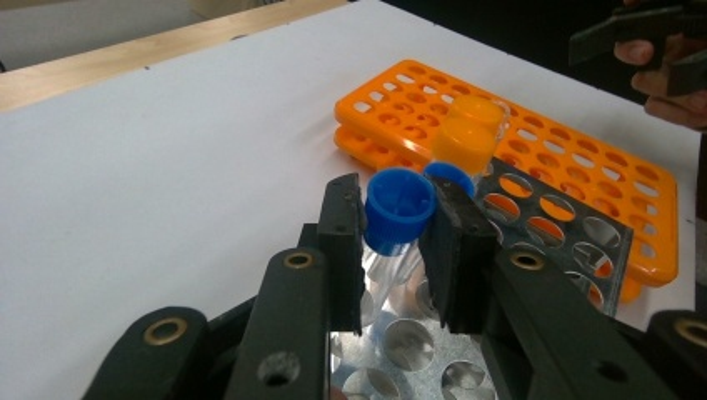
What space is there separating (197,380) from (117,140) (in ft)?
0.963

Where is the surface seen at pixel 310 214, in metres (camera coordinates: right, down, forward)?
(-0.030, 0.010, 0.259)

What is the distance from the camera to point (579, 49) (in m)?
0.318

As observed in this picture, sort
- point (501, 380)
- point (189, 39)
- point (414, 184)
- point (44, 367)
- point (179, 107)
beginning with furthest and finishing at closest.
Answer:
point (189, 39) → point (179, 107) → point (44, 367) → point (414, 184) → point (501, 380)

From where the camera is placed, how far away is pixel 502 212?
0.600 ft

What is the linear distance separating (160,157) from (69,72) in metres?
0.200

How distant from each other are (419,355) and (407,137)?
6.60 inches

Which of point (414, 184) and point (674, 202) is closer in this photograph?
point (414, 184)

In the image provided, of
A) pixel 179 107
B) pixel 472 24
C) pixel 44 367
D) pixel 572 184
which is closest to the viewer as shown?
pixel 44 367

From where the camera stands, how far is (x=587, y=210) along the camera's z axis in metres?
0.194

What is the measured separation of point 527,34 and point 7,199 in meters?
1.141

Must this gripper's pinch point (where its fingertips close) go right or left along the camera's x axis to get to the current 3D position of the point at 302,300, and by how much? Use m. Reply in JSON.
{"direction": "left", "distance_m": 0.018}

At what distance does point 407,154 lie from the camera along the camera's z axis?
0.258m

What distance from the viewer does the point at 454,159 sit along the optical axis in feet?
0.381

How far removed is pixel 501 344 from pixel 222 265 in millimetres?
185

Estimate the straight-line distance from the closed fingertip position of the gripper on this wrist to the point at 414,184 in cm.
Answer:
1.6

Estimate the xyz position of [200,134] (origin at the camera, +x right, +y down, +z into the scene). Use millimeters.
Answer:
(-129, -56, 304)

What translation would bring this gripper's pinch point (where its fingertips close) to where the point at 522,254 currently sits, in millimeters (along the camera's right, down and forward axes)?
(23, 9, -41)

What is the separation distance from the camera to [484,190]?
192 millimetres

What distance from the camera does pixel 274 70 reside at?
0.396 metres

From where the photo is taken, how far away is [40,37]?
4.576 ft

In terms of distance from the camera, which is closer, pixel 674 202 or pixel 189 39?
pixel 674 202

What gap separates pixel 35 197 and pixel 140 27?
2037 mm

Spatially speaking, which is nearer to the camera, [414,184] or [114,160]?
[414,184]

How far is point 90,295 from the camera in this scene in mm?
196

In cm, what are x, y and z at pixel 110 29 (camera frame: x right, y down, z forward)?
(-119.2, -84.2, 176.3)

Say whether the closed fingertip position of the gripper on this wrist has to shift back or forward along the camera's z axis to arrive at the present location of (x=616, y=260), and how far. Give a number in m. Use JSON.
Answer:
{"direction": "forward", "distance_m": 0.060}
